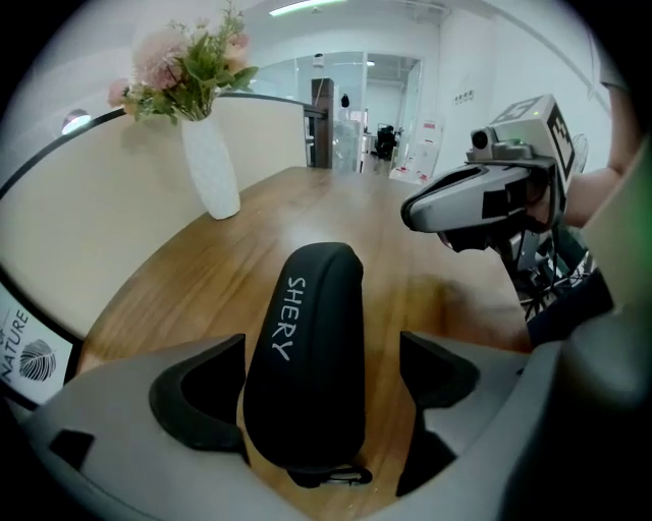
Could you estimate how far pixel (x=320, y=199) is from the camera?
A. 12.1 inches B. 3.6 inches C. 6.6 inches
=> A
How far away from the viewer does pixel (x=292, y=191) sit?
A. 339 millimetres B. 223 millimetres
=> A
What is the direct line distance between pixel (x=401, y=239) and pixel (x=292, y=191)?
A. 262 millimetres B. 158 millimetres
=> A
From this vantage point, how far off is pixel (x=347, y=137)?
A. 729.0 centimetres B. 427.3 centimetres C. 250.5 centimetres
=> C
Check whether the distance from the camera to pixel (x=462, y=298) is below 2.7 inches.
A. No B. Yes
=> A
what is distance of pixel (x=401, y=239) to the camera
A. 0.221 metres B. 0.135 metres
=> A
